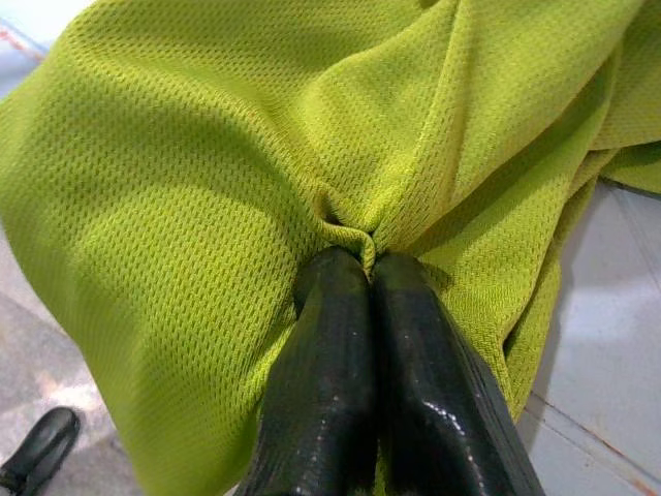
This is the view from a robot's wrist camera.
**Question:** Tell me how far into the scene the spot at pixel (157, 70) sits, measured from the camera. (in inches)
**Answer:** 3.4

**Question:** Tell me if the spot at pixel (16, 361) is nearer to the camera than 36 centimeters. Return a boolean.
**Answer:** False

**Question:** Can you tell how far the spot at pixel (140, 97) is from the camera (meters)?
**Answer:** 0.085

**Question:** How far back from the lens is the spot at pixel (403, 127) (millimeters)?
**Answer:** 96

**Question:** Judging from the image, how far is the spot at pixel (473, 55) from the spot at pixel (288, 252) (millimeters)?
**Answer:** 59

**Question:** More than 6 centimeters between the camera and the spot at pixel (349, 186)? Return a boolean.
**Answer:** True

